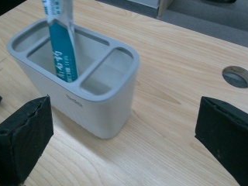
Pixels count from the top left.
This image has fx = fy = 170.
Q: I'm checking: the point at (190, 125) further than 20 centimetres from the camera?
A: yes
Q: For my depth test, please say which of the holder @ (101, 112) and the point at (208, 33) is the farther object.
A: the point at (208, 33)
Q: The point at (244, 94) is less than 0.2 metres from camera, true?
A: no
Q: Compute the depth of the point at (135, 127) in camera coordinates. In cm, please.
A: 24.9 centimetres
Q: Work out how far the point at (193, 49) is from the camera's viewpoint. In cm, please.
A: 34.6 centimetres
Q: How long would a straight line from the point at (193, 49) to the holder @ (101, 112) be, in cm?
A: 25.9 centimetres
